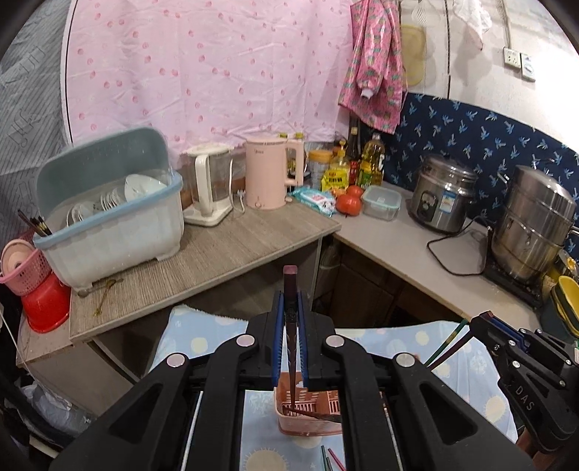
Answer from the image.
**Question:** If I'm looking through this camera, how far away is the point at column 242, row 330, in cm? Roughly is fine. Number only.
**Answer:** 41

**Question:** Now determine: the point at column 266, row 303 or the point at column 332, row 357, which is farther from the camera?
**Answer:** point at column 266, row 303

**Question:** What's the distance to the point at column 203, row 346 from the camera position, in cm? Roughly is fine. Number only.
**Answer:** 38

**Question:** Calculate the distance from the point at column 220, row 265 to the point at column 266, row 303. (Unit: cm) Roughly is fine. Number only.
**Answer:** 40

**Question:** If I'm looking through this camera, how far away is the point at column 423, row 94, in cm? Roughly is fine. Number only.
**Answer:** 77

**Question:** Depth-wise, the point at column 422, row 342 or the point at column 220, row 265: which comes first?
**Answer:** point at column 422, row 342

